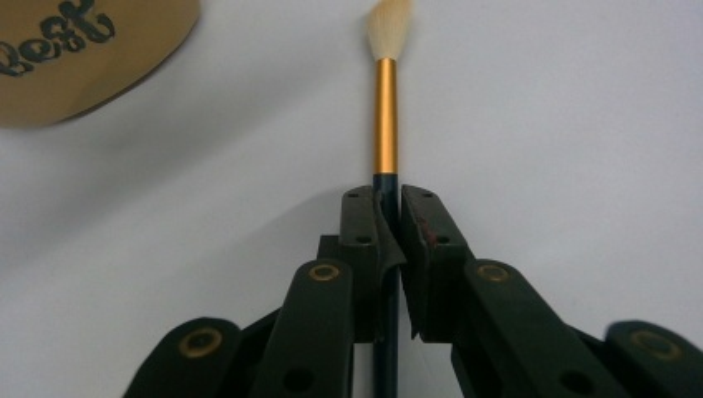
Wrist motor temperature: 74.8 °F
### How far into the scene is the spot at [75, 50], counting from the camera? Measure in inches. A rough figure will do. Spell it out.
three inches

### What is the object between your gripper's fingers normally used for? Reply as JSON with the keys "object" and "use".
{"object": "brush", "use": "applying paint or makeup"}

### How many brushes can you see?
I can see one brush.

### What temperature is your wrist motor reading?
My wrist motor is reading 74.8 °F.

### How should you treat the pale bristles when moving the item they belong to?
Avoid pressing or bending them.

